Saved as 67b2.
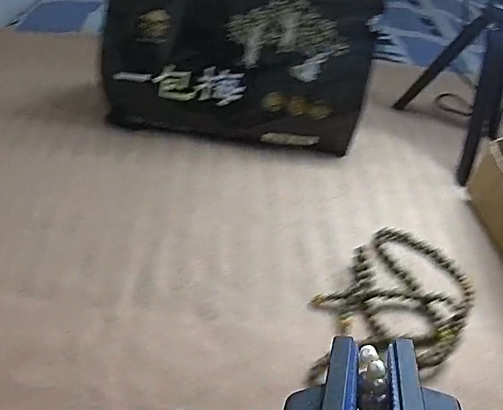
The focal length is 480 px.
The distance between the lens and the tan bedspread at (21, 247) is 319 millimeters.
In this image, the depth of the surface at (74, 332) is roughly 278 millimeters.
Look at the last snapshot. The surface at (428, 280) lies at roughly 333 millimeters from the camera.
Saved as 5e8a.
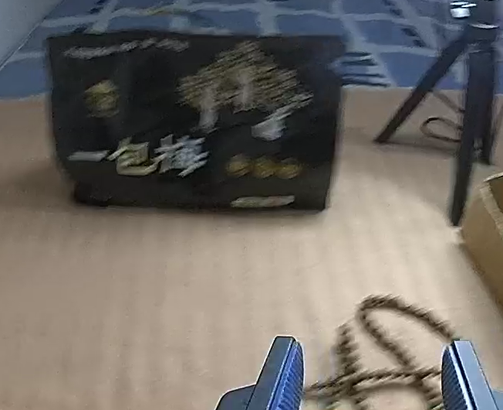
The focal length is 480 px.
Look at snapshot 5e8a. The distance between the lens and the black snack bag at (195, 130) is 370 millimeters.
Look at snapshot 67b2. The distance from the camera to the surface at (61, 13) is 659 millimeters.
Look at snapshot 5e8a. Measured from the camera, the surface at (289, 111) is 359 millimeters away.
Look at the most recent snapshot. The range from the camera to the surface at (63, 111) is 361 millimeters.
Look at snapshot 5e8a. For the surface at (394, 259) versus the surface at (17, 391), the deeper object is the surface at (394, 259).
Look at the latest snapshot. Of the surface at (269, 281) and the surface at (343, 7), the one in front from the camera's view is the surface at (269, 281).
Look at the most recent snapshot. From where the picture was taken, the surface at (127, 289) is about 343 millimeters away.
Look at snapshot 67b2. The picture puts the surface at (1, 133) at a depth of 408 millimeters.
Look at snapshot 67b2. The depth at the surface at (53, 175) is 375 millimeters.
